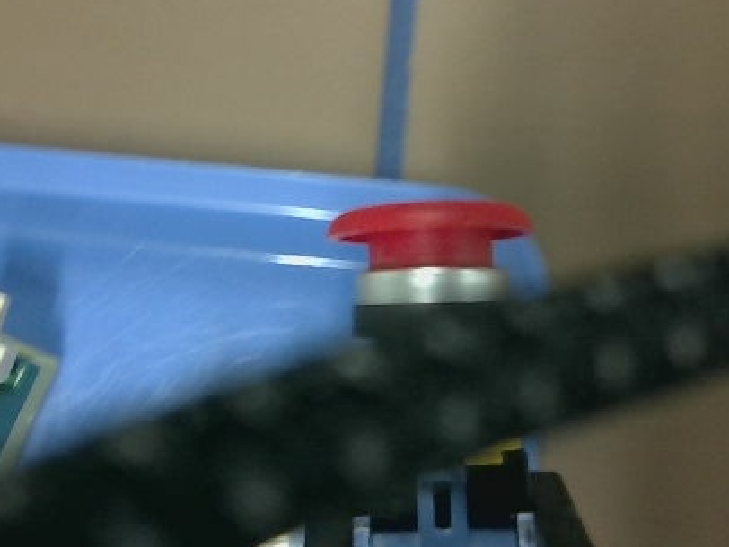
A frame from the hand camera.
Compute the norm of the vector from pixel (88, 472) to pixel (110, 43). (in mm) 213 mm
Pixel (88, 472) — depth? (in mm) 130 mm
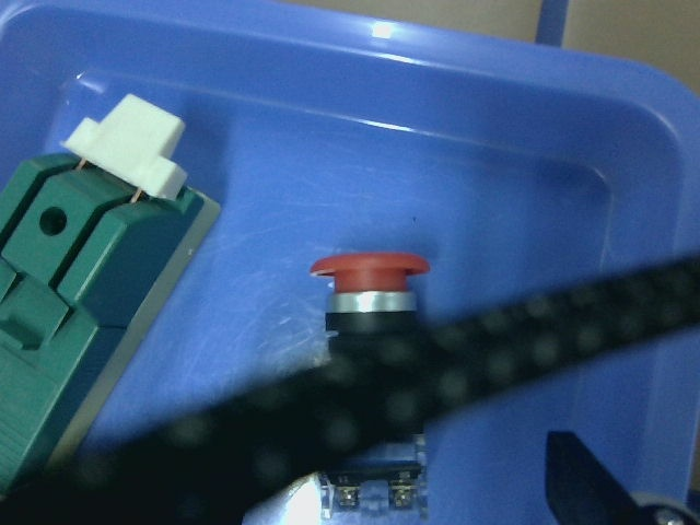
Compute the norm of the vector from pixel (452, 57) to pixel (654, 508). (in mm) 133 mm
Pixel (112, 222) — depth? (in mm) 145 mm
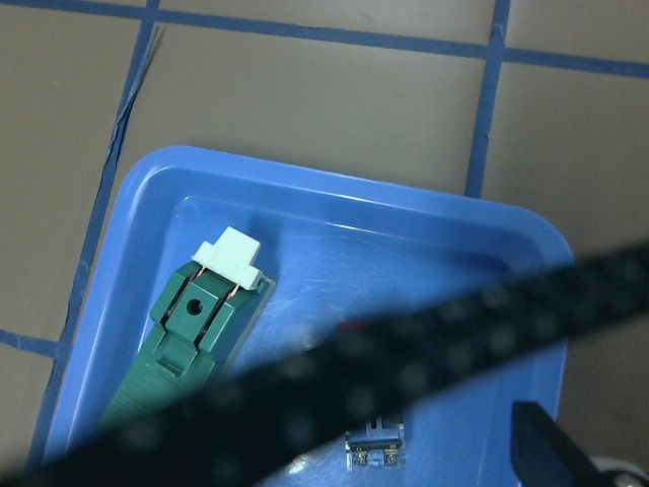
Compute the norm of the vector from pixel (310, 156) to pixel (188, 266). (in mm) 104 mm
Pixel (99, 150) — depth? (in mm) 313 mm
